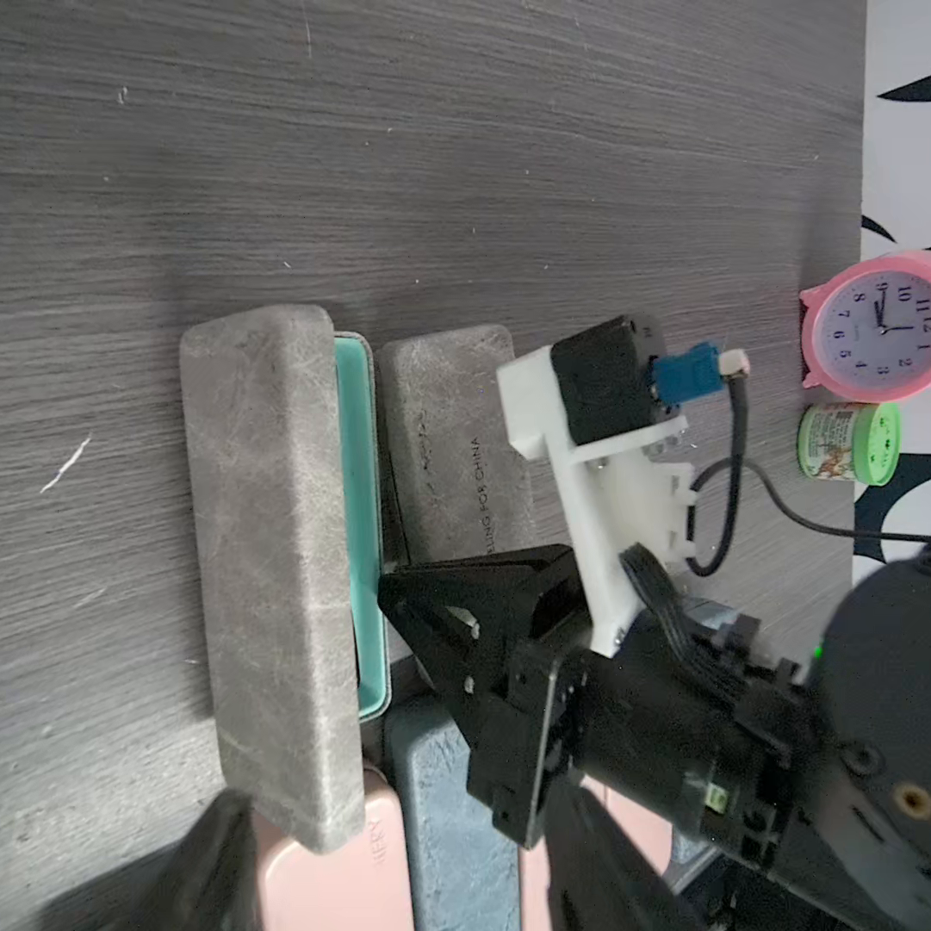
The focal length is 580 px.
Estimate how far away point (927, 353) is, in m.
0.435
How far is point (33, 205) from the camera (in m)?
0.192
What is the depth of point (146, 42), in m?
0.206
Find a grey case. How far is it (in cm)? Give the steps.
Position in the image: (260, 375)
Edges: (254, 310), (291, 835)
Apparent span = sqrt((291 - 254)^2 + (835 - 310)^2) = 526 px
True span ≈ 16.0 cm
Depth = focal length * true span / apparent span = 580 * 16.0 / 526 = 17.6 cm
